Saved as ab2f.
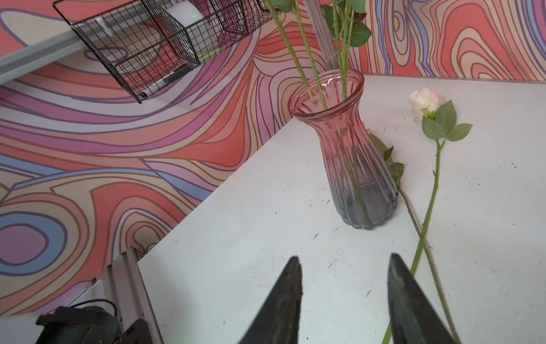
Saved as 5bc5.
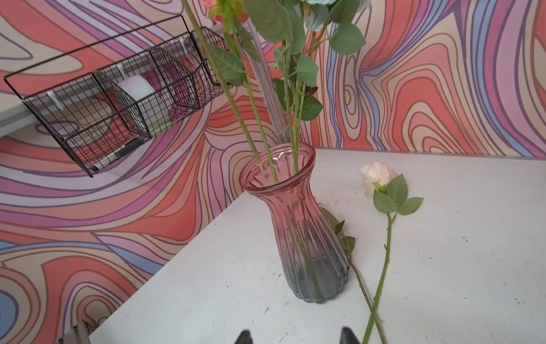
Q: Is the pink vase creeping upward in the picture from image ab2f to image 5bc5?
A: No
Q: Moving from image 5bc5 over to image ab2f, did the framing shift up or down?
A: Down
